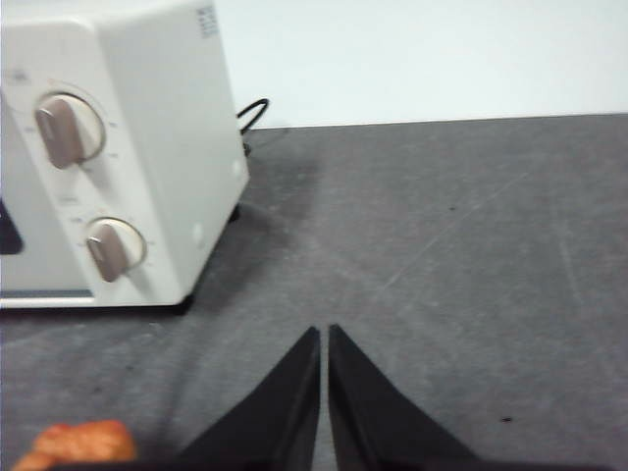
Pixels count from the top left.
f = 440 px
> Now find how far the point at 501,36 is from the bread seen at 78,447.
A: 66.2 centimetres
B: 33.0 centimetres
A
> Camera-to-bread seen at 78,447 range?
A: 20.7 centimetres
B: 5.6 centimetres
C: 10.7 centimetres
A
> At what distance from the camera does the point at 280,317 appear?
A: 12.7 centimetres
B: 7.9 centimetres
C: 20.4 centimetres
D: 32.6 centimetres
D
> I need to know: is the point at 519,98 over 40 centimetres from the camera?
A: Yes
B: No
A
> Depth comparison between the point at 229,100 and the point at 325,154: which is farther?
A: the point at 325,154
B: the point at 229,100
A
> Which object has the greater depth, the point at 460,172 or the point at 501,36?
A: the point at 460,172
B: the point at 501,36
B
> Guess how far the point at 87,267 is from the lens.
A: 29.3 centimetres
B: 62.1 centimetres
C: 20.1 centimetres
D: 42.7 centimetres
A
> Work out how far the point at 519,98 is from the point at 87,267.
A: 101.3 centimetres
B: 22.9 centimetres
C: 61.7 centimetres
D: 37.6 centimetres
C
